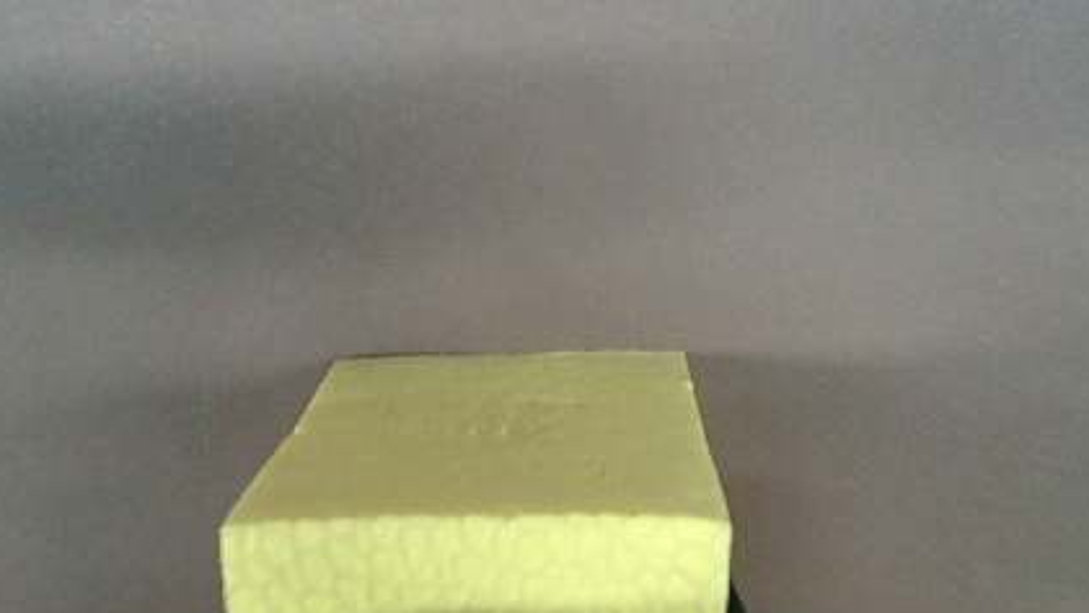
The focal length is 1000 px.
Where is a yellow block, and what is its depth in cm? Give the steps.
Location: (474, 559)
Edge pixels: (226, 579), (728, 579)
Size in pixels = 728 - 226 = 502 px
True size: about 5.5 cm
Depth = focal length * true size / size in pixels = 1000 * 5.5 / 502 = 11.0 cm
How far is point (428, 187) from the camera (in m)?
0.165
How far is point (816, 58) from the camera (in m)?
0.157
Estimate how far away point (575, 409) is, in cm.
14.1
